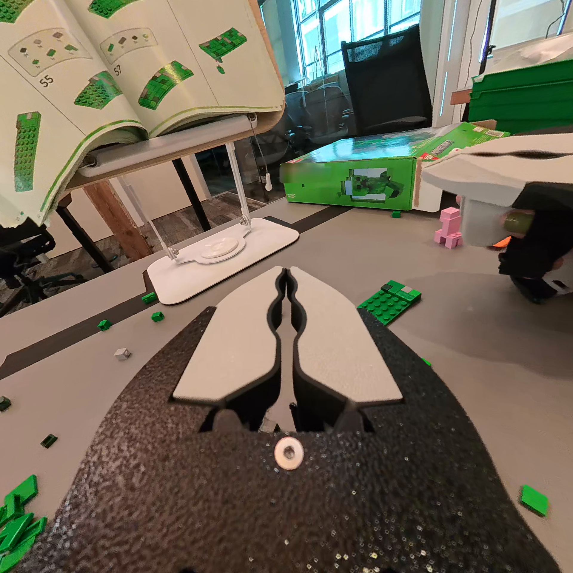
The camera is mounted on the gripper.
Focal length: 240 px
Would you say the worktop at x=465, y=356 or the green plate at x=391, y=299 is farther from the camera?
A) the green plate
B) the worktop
A) the green plate
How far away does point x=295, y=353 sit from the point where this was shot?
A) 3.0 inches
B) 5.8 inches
A) 3.0 inches
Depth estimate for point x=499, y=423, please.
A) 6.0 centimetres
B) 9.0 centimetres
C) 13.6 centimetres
C) 13.6 centimetres
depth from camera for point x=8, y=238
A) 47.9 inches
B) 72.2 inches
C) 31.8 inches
A) 47.9 inches
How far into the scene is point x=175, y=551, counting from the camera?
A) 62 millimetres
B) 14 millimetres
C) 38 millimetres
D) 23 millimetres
C) 38 millimetres
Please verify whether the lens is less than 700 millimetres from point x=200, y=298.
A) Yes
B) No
A) Yes
